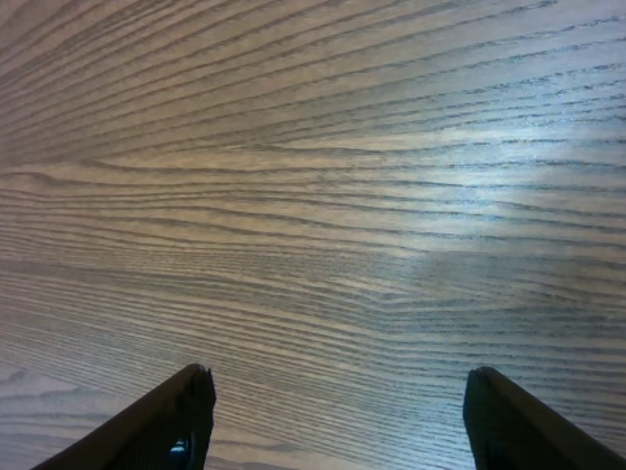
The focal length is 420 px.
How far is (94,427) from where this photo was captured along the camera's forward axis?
319 millimetres

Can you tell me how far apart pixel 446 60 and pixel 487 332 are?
116 millimetres

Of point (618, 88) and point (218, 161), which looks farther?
point (218, 161)

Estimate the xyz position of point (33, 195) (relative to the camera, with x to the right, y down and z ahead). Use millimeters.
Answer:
(-206, -29, 323)

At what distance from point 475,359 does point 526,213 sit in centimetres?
6.7

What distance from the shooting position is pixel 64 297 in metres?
0.32

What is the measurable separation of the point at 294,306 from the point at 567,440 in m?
0.17

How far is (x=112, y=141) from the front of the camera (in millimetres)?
275

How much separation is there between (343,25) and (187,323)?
0.19 m

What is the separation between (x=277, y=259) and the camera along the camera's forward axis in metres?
0.23

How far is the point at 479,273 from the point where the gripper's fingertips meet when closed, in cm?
10.5

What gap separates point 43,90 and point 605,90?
337 mm

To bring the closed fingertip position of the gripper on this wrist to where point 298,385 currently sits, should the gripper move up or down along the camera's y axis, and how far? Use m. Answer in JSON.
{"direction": "down", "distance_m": 0.046}

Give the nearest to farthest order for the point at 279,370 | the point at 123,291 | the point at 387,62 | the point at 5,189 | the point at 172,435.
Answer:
the point at 172,435 < the point at 387,62 < the point at 279,370 < the point at 123,291 < the point at 5,189

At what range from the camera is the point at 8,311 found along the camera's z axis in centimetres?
35.7

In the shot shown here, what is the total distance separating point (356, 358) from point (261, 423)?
0.252 feet

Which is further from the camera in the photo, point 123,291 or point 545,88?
point 123,291

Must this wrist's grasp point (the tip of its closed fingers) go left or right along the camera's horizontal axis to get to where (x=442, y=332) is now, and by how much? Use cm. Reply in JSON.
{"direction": "right", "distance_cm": 5.3}

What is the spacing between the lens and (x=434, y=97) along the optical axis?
176 mm

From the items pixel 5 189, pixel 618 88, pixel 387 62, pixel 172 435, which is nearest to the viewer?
pixel 172 435

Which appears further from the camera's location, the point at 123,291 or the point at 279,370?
the point at 123,291

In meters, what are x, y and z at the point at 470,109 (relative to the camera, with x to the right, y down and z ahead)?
(0.065, -0.052, 0.170)

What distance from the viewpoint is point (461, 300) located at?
0.18 meters

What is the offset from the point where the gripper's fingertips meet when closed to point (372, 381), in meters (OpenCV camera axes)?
(0.024, 0.037, 0.111)

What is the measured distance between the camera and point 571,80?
0.497 feet

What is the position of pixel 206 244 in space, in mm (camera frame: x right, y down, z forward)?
(-60, 6, 247)

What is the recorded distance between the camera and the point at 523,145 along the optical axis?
162 millimetres
